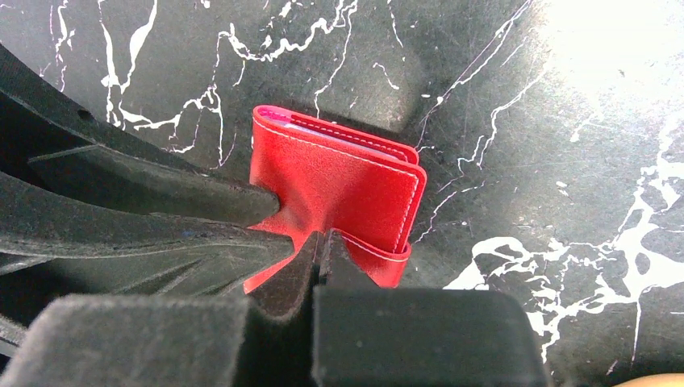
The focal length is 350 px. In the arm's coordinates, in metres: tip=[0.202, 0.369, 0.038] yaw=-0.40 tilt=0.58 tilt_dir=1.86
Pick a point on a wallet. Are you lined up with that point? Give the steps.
Wallet: at (345, 177)
Spot straight below the gripper: (343, 215)
Error right in the image ≈ 0.007 m
Error up in the image ≈ 0.026 m
Image right, in the arm's axes = (cos(yaw), sin(yaw)) = (cos(-0.40), sin(-0.40)) = (0.921, -0.389)
Image up, in the arm's axes = (-sin(yaw), cos(yaw)) = (0.389, 0.921)
Move = error right * image right + error up * image up = 0.007 * (0.921, -0.389) + 0.026 * (0.389, 0.921) = (0.017, 0.021) m
Target = tip + move = (0.202, 0.369) + (0.017, 0.021) = (0.219, 0.390) m
Distance to move = sqrt(0.017^2 + 0.021^2) = 0.027 m
Lined up (within 0.02 m)? 0.027 >= 0.02, so no
